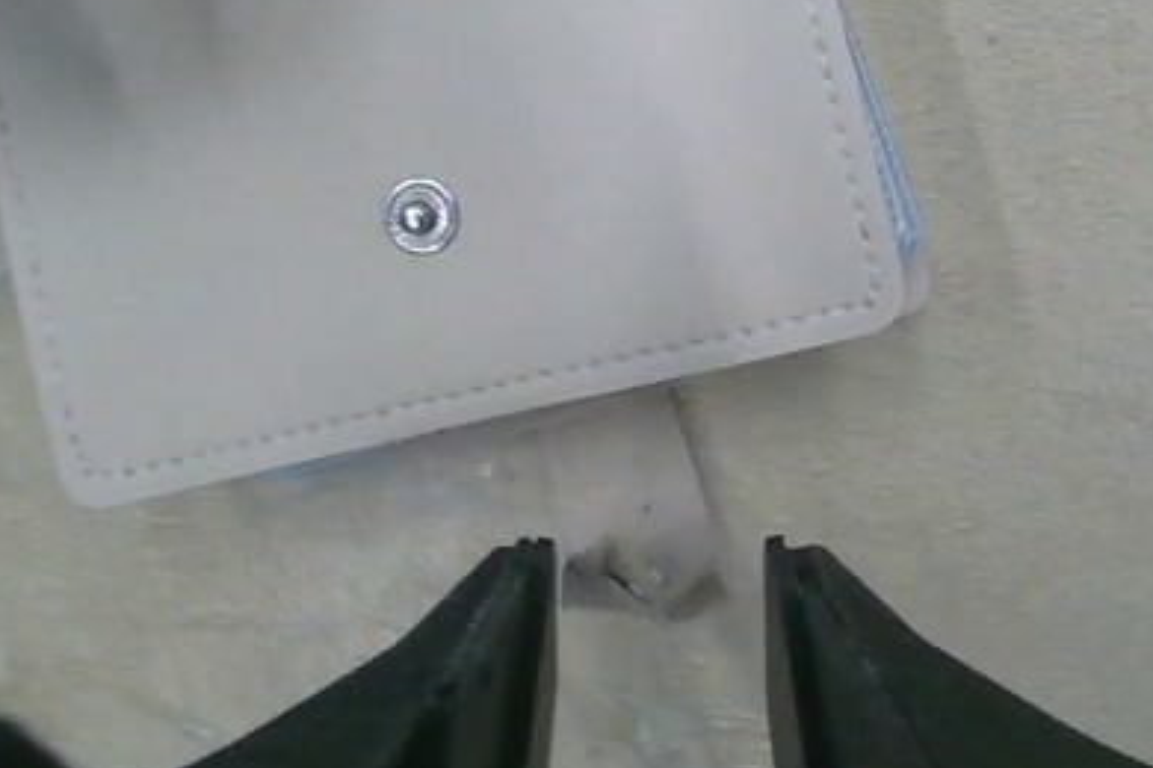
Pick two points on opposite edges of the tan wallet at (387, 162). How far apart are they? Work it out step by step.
Physical size ~ 10.6 cm
Endpoints: (16, 277), (844, 23)
Apparent size = sqrt((844 - 16)**2 + (277 - 23)**2) = 866 px
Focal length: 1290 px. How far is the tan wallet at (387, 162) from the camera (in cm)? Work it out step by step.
Distance = focal length * physical size / apparent size = 1290 * 10.6 / 866 = 15.8 cm
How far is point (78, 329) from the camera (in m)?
0.16
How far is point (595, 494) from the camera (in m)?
0.19
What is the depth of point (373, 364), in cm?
15.6
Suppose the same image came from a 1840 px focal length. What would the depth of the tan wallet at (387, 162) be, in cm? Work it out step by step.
Distance = focal length * physical size / apparent size = 1840 * 10.6 / 866 = 22.5 cm
